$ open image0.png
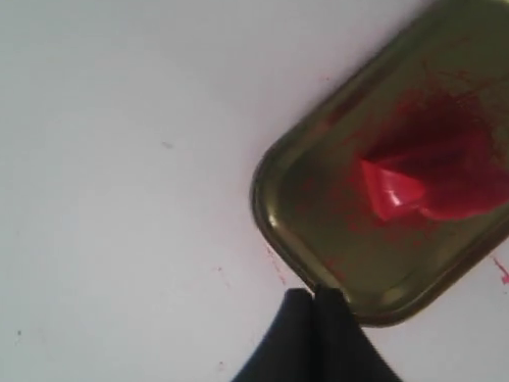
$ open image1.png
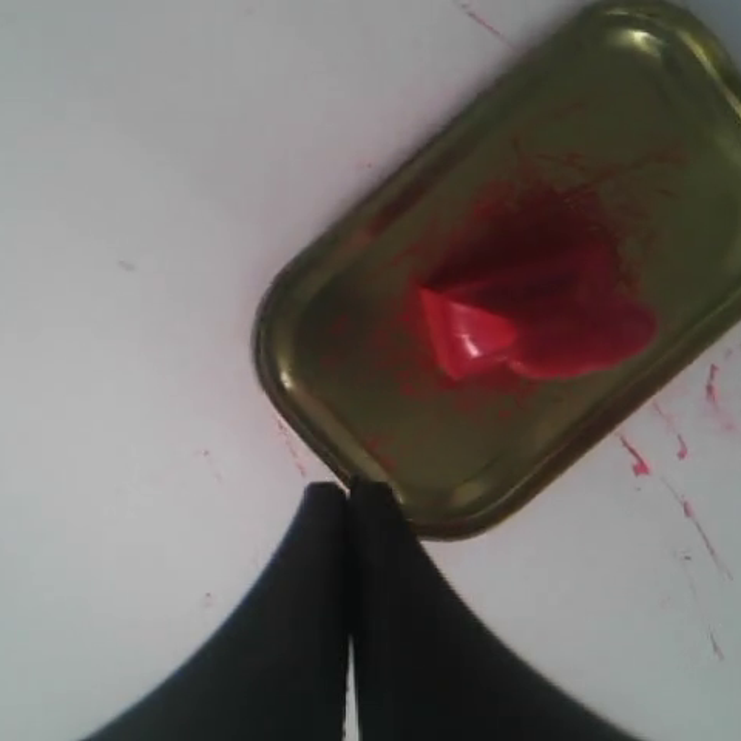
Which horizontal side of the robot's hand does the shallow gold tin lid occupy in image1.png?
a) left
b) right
b
